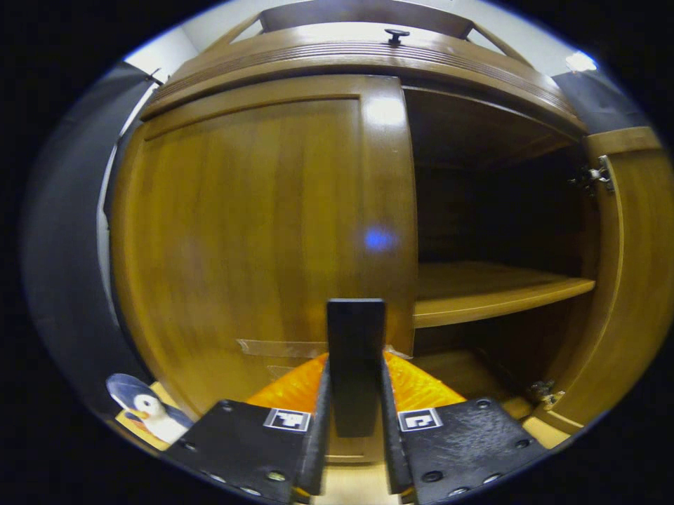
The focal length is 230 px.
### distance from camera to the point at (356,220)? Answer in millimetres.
Its depth is about 140 mm.

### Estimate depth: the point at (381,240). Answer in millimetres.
Approximately 140 mm.

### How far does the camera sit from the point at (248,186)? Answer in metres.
0.140 m.

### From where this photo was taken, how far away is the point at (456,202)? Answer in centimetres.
About 43.8 cm from the camera.

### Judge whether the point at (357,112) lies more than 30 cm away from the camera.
No

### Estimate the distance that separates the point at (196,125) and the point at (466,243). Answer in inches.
Roughly 20.8 in in a straight line.

